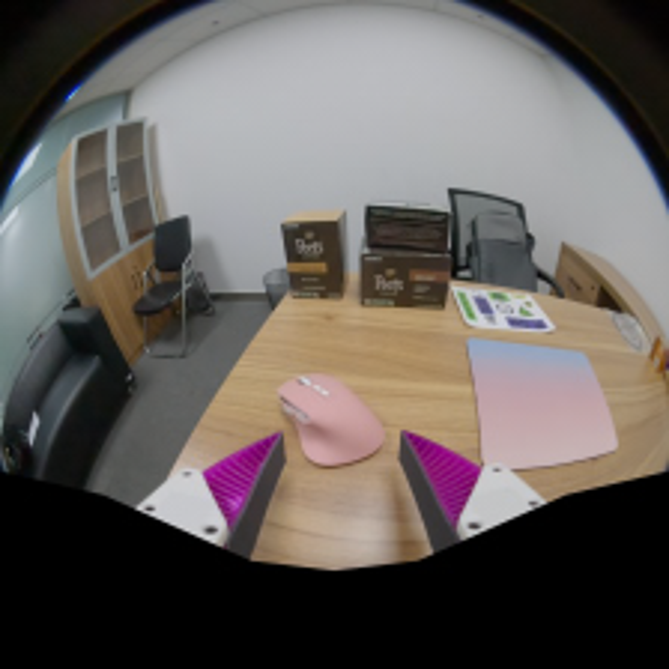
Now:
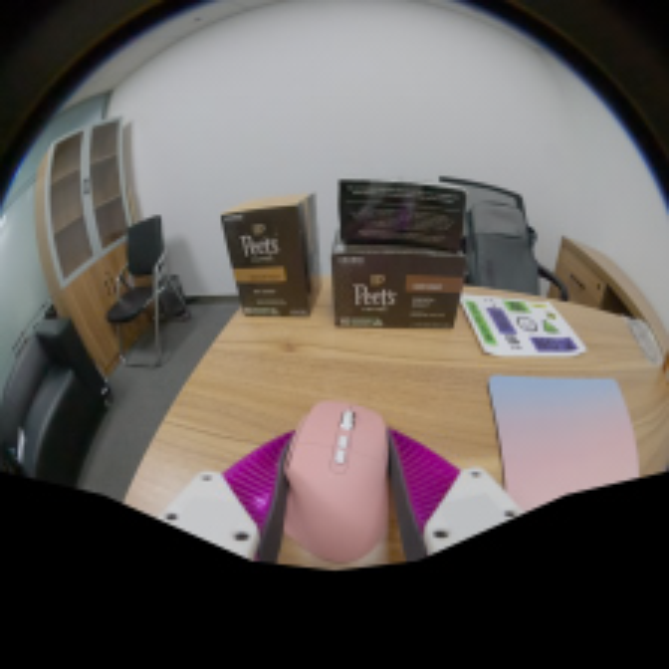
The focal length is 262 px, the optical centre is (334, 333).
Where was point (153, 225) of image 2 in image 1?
[181, 224]
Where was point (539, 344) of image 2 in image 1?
[512, 322]
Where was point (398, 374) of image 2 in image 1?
[404, 335]
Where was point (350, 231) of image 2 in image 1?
[373, 239]
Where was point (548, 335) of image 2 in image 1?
[521, 317]
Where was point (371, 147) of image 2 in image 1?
[387, 159]
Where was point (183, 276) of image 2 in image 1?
[208, 274]
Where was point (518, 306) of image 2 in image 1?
[499, 296]
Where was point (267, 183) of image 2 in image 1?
[291, 190]
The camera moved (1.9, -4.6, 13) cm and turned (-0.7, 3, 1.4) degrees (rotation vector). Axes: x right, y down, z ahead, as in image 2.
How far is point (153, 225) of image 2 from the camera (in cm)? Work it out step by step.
Match in image 1: (181, 224)
Lens distortion: too large to triangulate
Depth by eye ≈ 125.2 cm
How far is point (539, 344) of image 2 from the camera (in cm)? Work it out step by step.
Match in image 1: (512, 322)
Lens distortion: too large to triangulate
Depth by eye ≈ 26.9 cm
